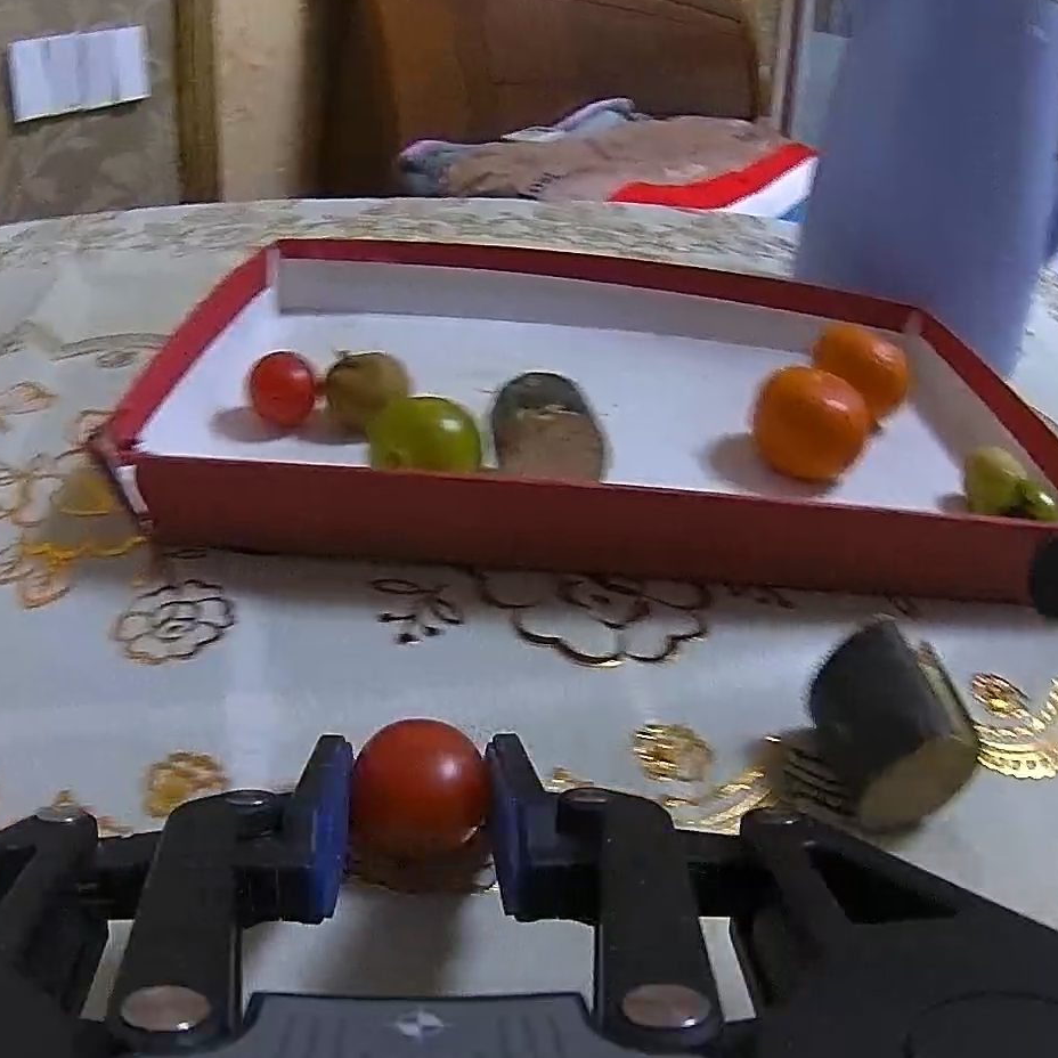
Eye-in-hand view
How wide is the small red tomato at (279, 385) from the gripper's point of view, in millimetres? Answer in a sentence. I'd estimate 26 millimetres.
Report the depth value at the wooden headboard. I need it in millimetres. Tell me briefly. Maybe 1297 millimetres.
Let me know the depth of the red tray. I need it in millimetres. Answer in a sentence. I'd say 224 millimetres.
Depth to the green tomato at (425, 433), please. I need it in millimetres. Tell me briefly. Maybe 241 millimetres.
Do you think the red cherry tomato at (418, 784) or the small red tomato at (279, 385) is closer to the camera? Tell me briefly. Should be the red cherry tomato.
